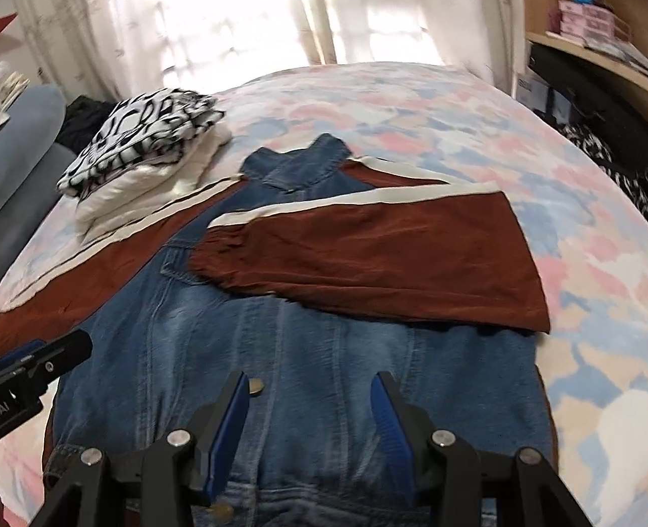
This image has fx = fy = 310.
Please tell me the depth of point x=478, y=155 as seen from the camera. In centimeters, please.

48.5 centimeters

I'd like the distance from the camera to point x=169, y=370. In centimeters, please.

24.1 centimeters

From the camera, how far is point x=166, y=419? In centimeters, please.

20.5 centimeters

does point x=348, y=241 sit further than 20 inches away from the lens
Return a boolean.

false

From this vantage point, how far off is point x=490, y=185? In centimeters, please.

38.6 centimeters

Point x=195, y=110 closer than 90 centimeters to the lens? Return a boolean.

true

